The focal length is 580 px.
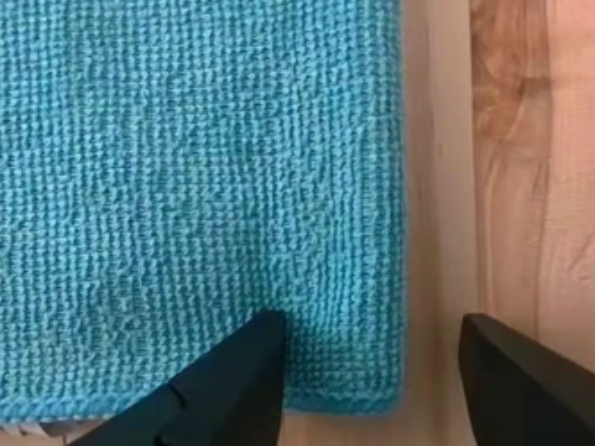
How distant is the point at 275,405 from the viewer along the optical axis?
9.2 cm

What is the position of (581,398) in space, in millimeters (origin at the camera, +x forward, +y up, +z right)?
(69, -22, 35)

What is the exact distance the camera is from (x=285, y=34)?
0.109 metres

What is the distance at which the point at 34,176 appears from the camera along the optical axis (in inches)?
4.35

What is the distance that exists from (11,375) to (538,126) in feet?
0.366

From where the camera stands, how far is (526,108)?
0.370ft

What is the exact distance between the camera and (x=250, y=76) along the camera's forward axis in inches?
4.31

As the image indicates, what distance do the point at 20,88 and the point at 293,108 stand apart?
0.166 feet

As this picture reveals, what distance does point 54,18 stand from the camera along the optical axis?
0.111m

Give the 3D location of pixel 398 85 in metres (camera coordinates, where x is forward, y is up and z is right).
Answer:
(0.107, 0.025, 0.019)

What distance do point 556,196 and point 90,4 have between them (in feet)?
0.315

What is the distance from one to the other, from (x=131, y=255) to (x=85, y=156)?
2.0 cm

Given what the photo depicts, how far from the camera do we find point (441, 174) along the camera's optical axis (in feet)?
0.370

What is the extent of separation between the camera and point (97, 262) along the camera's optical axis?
109 mm

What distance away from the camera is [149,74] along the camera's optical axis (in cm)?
11.0

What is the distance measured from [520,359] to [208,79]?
2.86 inches

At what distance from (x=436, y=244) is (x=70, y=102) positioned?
0.243 ft

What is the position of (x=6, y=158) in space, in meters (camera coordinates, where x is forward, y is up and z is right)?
(0.111, 0.012, -0.054)
